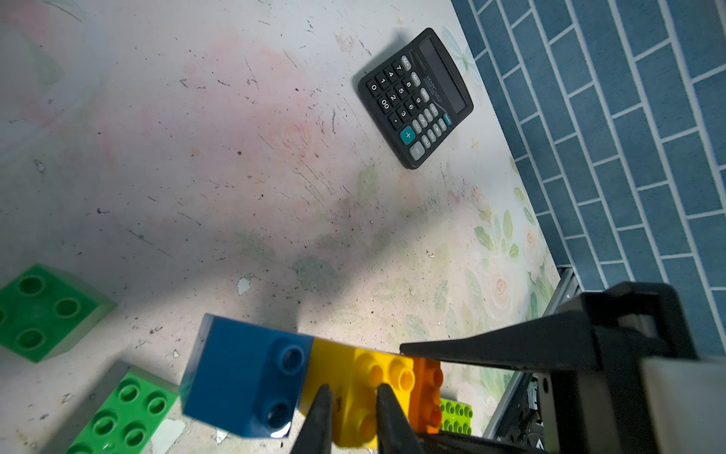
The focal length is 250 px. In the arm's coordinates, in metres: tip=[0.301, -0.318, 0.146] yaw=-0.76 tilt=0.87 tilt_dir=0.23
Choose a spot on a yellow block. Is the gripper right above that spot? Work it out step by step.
Yellow block: at (354, 369)
Going straight down, the gripper lands at: (354, 387)
Gap right in the picture ~ -0.005 m
Gap up in the picture ~ 0.007 m
Picture right, in the arm's axes = (cos(yaw), sin(yaw)) = (cos(-0.76), sin(-0.76)) = (0.725, -0.689)
Picture up, in the arm's axes = (-sin(yaw), cos(yaw)) = (0.689, 0.725)
Move = gap right * picture right + gap up * picture up = -0.005 * (0.725, -0.689) + 0.007 * (0.689, 0.725) = (0.001, 0.009) m
Target = tip + move = (0.301, -0.318) + (0.001, 0.009) = (0.302, -0.309) m
Distance to move = sqrt(0.001**2 + 0.009**2) = 0.009 m
Lined up (within 0.02 m)? 0.009 < 0.02, so yes
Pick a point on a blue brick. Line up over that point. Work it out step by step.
Blue brick: at (240, 388)
Going straight down, the gripper lands at: (354, 387)
Gap right in the picture ~ -0.037 m
Gap up in the picture ~ 0.001 m
Picture right, in the arm's axes = (cos(yaw), sin(yaw)) = (cos(-0.76), sin(-0.76)) = (0.725, -0.689)
Picture up, in the arm's axes = (-sin(yaw), cos(yaw)) = (0.689, 0.725)
Move = gap right * picture right + gap up * picture up = -0.037 * (0.725, -0.689) + 0.001 * (0.689, 0.725) = (-0.026, 0.026) m
Target = tip + move = (0.301, -0.318) + (-0.026, 0.026) = (0.275, -0.292) m
Distance to move = sqrt((-0.026)**2 + 0.026**2) = 0.037 m
Lined up before moving (within 0.02 m)? 0.037 >= 0.02, so no
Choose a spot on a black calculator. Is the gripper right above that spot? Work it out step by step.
Black calculator: at (414, 93)
Going straight down, the gripper lands at: (354, 387)
Gap right in the picture ~ 0.157 m
Gap up in the picture ~ 0.275 m
Picture right, in the arm's axes = (cos(yaw), sin(yaw)) = (cos(-0.76), sin(-0.76)) = (0.725, -0.689)
Picture up, in the arm's axes = (-sin(yaw), cos(yaw)) = (0.689, 0.725)
Move = gap right * picture right + gap up * picture up = 0.157 * (0.725, -0.689) + 0.275 * (0.689, 0.725) = (0.303, 0.091) m
Target = tip + move = (0.301, -0.318) + (0.303, 0.091) = (0.604, -0.227) m
Distance to move = sqrt(0.303**2 + 0.091**2) = 0.316 m
Lined up (within 0.02 m)? 0.316 >= 0.02, so no
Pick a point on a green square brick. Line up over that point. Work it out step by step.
Green square brick: at (64, 309)
Going straight down, the gripper lands at: (354, 387)
Gap right in the picture ~ -0.105 m
Gap up in the picture ~ 0.027 m
Picture right, in the arm's axes = (cos(yaw), sin(yaw)) = (cos(-0.76), sin(-0.76)) = (0.725, -0.689)
Picture up, in the arm's axes = (-sin(yaw), cos(yaw)) = (0.689, 0.725)
Move = gap right * picture right + gap up * picture up = -0.105 * (0.725, -0.689) + 0.027 * (0.689, 0.725) = (-0.058, 0.092) m
Target = tip + move = (0.301, -0.318) + (-0.058, 0.092) = (0.243, -0.226) m
Distance to move = sqrt((-0.058)**2 + 0.092**2) = 0.109 m
Lined up before moving (within 0.02 m)? 0.109 >= 0.02, so no
